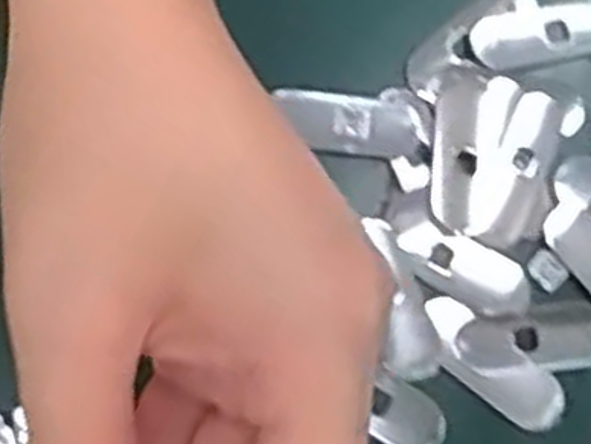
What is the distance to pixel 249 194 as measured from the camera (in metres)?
0.185

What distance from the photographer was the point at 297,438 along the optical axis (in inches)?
7.14

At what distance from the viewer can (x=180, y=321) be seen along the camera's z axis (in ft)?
0.608

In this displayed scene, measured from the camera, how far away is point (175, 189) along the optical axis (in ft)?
0.598

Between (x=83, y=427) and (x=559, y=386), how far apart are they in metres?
0.202

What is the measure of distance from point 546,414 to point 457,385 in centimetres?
2.9

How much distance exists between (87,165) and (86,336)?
2.9 centimetres

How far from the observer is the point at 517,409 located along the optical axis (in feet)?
1.149

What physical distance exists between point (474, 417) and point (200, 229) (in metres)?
0.191

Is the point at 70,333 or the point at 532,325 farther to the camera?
the point at 532,325

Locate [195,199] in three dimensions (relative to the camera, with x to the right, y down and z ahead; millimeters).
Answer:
(-17, -4, 182)

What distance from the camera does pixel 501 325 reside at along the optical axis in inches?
13.79

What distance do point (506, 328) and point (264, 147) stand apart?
0.589ft

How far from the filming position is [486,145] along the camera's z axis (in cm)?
35.4

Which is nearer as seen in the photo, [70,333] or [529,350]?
[70,333]

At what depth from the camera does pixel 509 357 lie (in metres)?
0.350

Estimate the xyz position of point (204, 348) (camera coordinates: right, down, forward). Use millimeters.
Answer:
(-15, 21, 185)

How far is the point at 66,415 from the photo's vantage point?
0.188 m

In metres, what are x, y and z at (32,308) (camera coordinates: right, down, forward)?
(-0.045, 0.015, 0.186)
